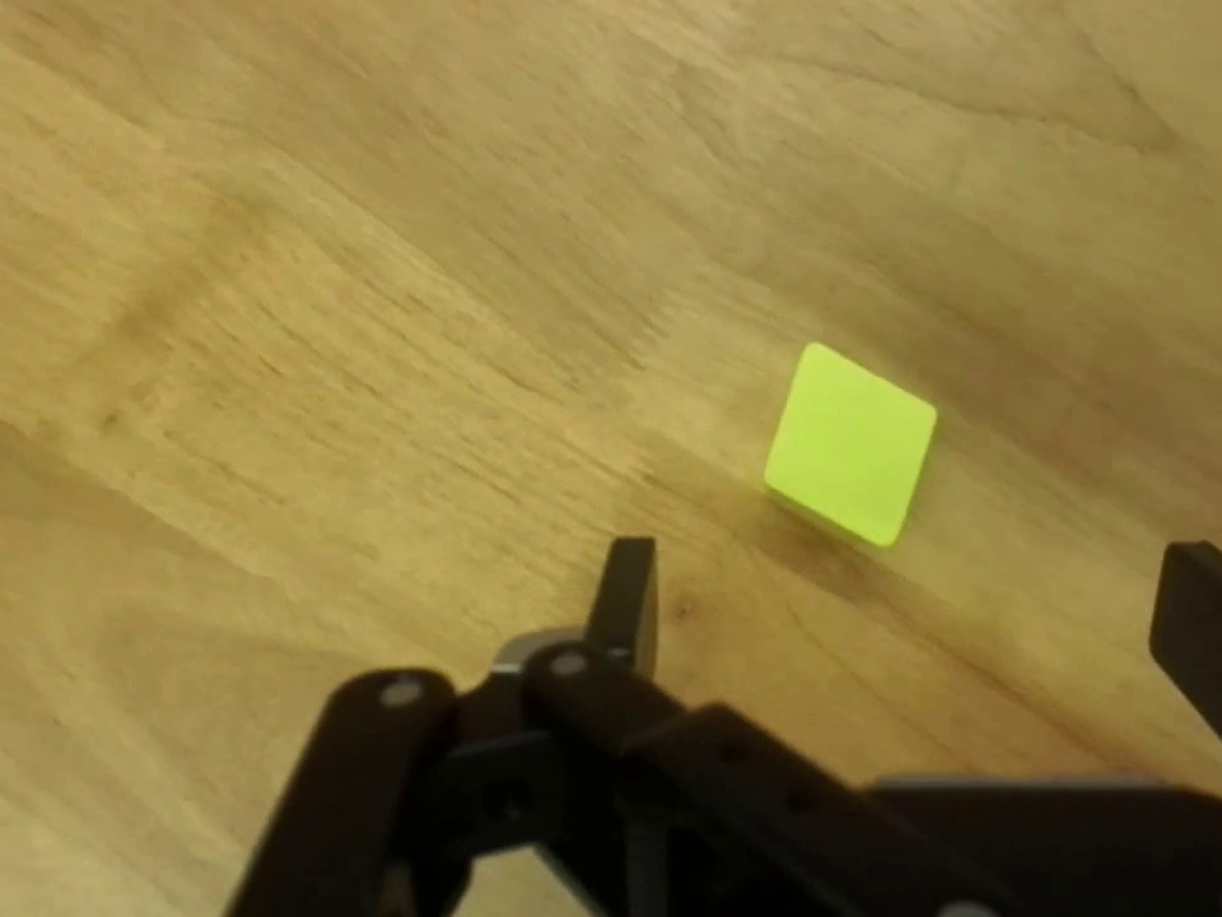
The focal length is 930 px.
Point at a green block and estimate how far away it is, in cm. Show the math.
Pixel: (858, 424)
Edge pixels: (815, 514), (884, 379)
Span in the image = sqrt((884 - 815)**2 + (514 - 379)**2) = 152 px
True span ~ 3.0 cm
Depth = focal length * true span / span in the image = 930 * 3.0 / 152 = 18.4 cm
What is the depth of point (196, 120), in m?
0.221
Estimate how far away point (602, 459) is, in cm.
21.3
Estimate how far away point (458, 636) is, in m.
0.215
